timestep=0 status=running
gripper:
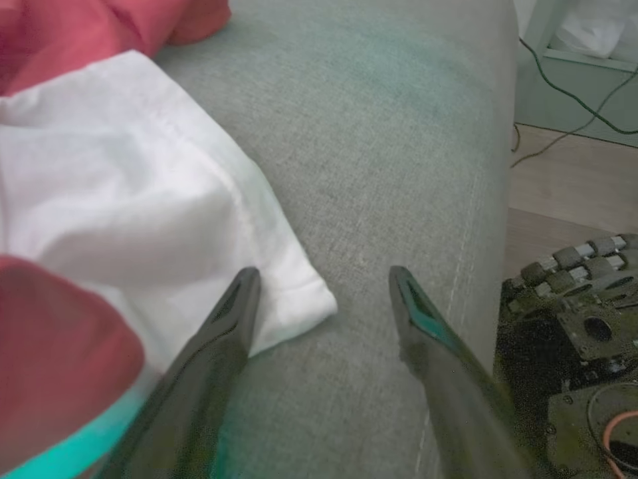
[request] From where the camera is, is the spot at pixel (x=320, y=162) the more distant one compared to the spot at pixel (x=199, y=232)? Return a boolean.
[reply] True
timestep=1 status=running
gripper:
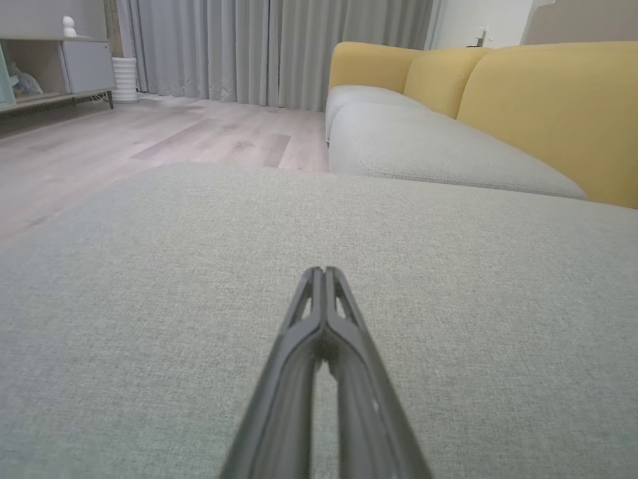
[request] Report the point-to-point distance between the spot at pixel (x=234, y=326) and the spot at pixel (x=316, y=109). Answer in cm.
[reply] 369.0
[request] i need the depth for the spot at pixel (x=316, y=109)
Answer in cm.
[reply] 359.0
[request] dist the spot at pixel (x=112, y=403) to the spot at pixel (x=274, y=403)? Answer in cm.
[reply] 15.5
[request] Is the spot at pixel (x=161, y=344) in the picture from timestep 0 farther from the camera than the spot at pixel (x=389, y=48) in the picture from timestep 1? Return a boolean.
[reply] False
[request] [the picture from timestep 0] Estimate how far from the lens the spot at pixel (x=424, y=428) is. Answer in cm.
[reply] 8.1
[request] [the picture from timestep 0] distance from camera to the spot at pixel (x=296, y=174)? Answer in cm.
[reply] 12.6
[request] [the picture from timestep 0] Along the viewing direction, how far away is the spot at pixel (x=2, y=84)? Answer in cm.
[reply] 12.4
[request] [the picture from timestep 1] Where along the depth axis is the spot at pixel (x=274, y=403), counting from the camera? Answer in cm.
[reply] 5.9
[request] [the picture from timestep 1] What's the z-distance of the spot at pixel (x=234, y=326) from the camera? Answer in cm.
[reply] 20.8
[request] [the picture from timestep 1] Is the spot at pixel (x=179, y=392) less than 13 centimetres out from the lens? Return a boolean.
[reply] False
